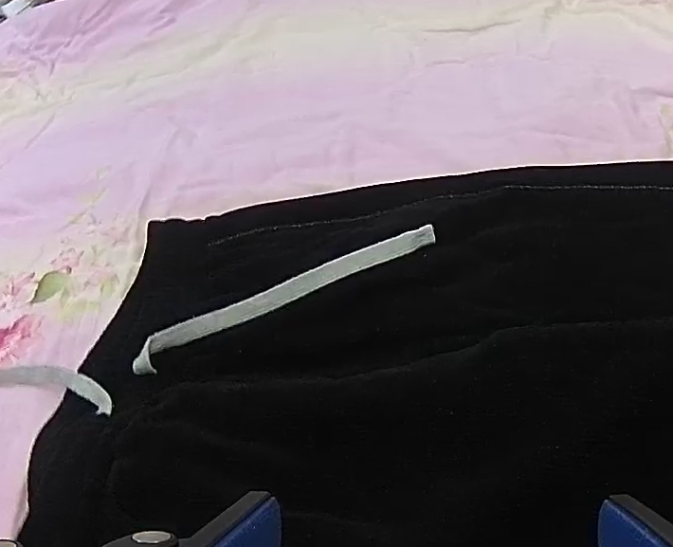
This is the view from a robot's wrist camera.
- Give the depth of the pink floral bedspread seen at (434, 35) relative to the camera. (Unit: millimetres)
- ~834 mm
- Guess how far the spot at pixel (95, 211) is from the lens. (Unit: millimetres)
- ~650 mm
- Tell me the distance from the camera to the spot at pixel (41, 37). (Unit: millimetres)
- ~1054 mm
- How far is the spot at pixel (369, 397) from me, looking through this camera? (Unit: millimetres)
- ~364 mm
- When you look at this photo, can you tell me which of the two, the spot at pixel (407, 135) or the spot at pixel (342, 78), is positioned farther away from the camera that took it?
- the spot at pixel (342, 78)
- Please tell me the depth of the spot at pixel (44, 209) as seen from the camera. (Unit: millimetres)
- ~672 mm
